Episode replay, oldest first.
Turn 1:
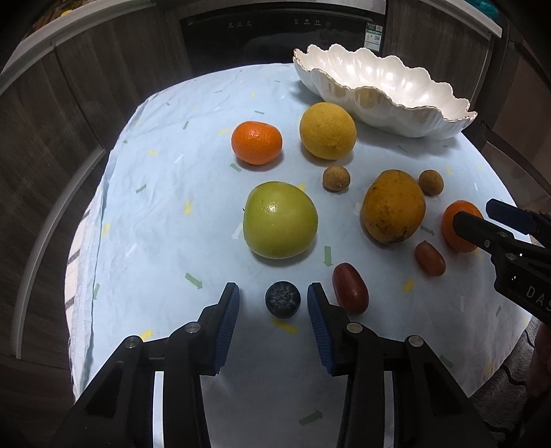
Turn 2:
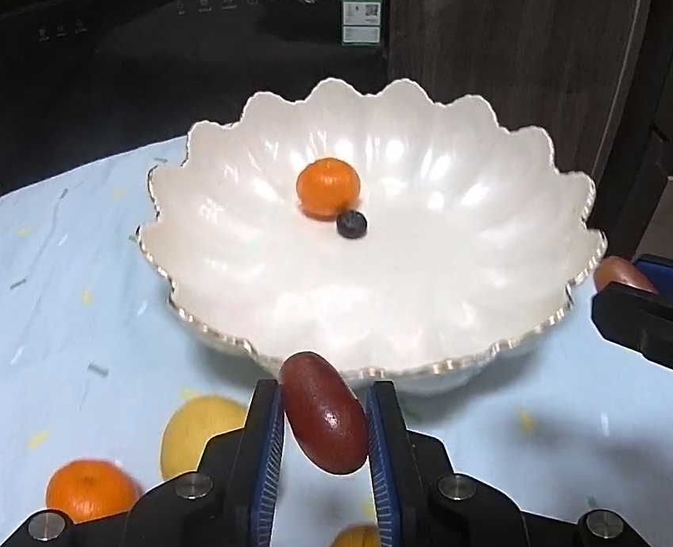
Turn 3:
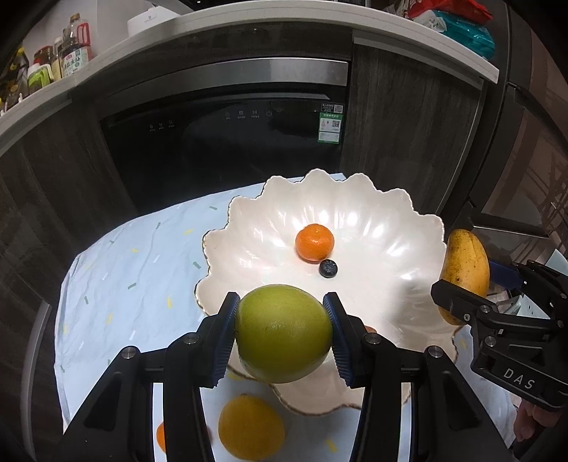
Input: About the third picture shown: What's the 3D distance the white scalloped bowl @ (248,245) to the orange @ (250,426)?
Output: 19.1 centimetres
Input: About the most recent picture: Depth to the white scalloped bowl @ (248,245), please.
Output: That's 25.4 centimetres.
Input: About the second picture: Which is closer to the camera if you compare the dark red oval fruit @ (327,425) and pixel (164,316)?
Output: The dark red oval fruit @ (327,425).
